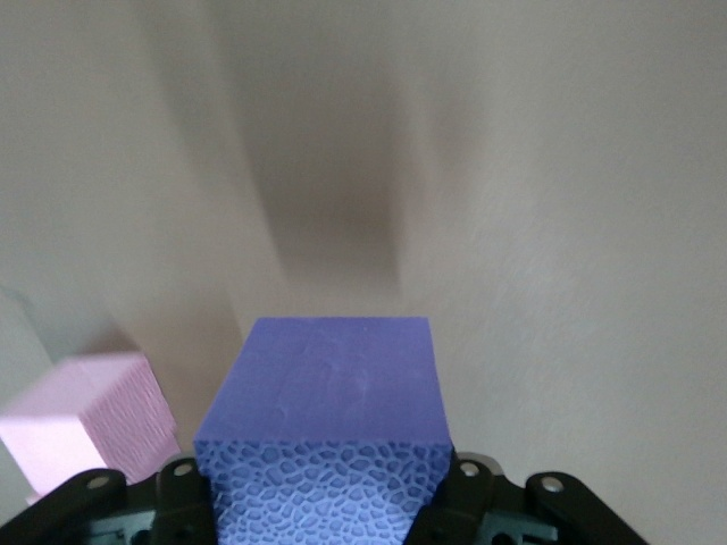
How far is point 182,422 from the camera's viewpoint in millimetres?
307

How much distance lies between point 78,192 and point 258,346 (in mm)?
181

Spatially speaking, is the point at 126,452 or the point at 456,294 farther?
the point at 126,452

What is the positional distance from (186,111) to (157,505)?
0.594 feet

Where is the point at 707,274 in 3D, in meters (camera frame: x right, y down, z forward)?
(0.163, -0.002, 0.209)

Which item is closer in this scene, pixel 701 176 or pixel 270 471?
pixel 270 471

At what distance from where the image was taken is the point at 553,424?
0.258m

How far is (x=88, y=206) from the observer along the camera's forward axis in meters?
0.246

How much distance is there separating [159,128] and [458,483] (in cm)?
21.1

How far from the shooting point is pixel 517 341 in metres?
0.240

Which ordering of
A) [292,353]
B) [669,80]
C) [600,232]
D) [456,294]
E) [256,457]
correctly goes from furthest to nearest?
[456,294] → [600,232] → [669,80] → [292,353] → [256,457]

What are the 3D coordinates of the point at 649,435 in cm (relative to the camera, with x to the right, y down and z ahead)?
(16.3, 9.1, 25.2)

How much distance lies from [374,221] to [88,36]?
16.2 cm

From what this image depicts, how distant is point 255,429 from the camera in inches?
4.03

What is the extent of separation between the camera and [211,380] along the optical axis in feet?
0.940

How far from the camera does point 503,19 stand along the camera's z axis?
179mm

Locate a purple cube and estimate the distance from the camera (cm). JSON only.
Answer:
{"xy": [325, 425], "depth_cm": 10.3}

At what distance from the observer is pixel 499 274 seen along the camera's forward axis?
0.739 ft
